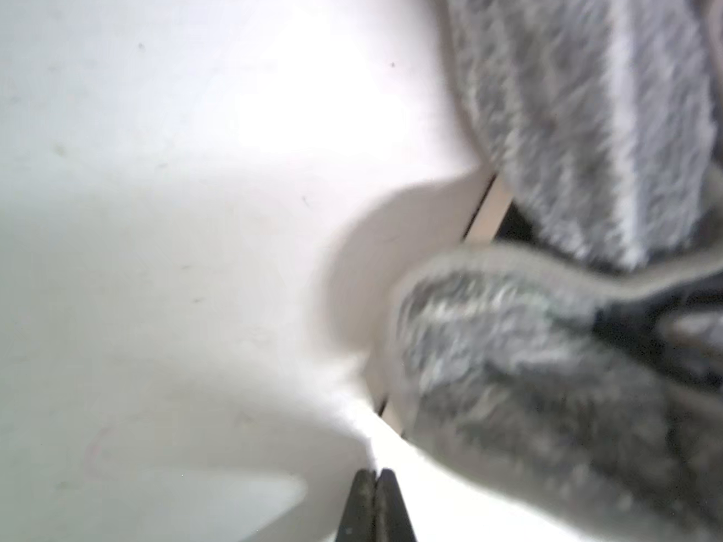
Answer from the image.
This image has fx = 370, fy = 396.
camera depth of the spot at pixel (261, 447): 8.6 centimetres
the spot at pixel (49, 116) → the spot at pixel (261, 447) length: 7.3 centimetres
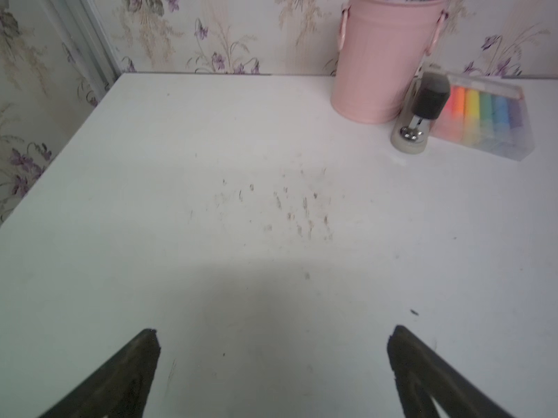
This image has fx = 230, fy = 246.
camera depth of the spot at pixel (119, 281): 19.2 centimetres
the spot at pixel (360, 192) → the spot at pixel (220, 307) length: 16.3 centimetres
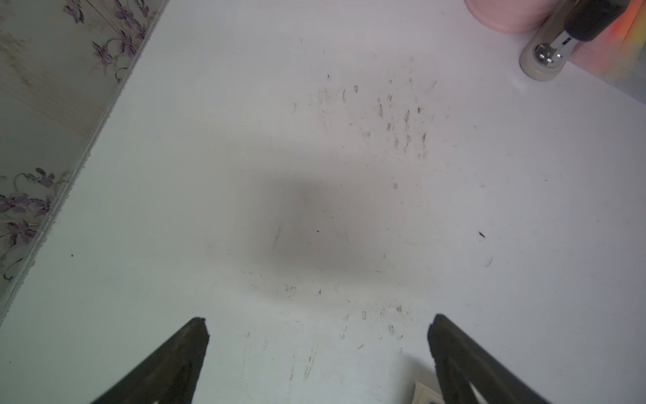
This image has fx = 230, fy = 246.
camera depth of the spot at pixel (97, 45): 25.0 centimetres
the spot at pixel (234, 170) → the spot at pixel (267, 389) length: 17.0 centimetres
